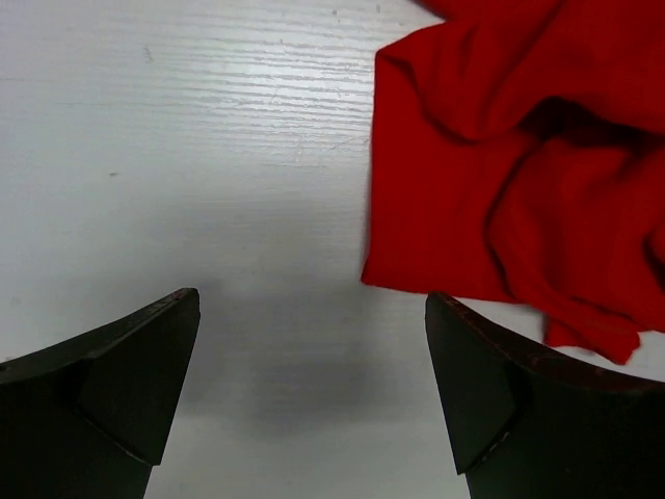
<question>Find the depth of the spot at (106, 210). [m] Roughly is fine. Reply in plain English.</question>
<answer>That's 0.18 meters.</answer>
<question>between the spot at (623, 88) and the spot at (214, 270) which is further from camera
Reply in plain English.</question>
<answer>the spot at (214, 270)</answer>
<question>How far into the scene is the spot at (443, 218), counting from the camera? [m] Roughly is fine. Reply in plain English.</question>
<answer>The spot at (443, 218) sits about 0.19 meters away.</answer>
<question>If I'm looking through this camera, how far away is the spot at (58, 478)? [m] Roughly is fine. Reply in plain English.</question>
<answer>Maybe 0.08 meters.</answer>
<question>what is the distance from camera to the spot at (478, 38) minus the distance to the spot at (500, 378)
[m] Roughly is fine. Reply in plain English.</question>
<answer>Just about 0.08 meters.</answer>
<question>I want to know how far the spot at (623, 88) is from the spot at (478, 38). [m] Roughly is fine. Reply in plain English.</question>
<answer>Just about 0.06 meters.</answer>
